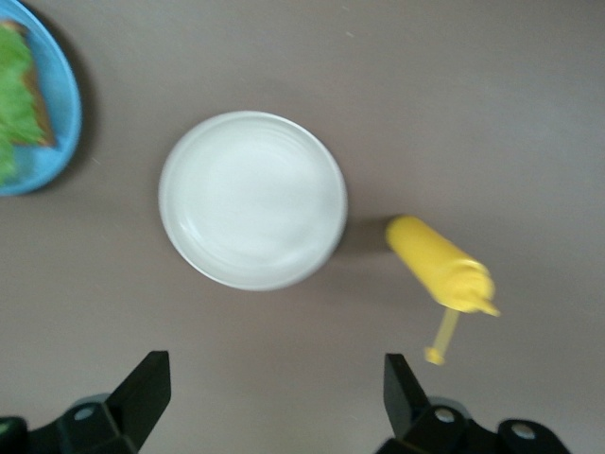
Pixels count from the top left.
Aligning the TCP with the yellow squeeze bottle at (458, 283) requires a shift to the right.
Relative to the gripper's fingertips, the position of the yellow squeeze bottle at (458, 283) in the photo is higher.
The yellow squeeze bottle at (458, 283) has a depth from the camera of 12.2 inches.
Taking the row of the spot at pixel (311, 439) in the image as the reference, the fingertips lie above it.
